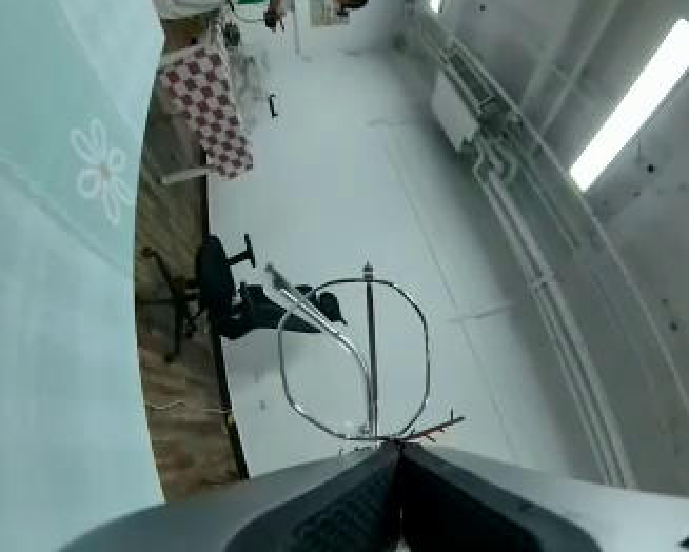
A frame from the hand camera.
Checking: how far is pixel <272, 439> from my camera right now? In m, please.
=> approximately 2.165m
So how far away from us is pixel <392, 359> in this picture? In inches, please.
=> approximately 92.9in
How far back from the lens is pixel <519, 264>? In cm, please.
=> approximately 268.6cm
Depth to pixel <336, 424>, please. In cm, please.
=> approximately 219.9cm
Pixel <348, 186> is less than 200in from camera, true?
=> yes
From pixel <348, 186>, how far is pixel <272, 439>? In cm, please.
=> approximately 227.7cm
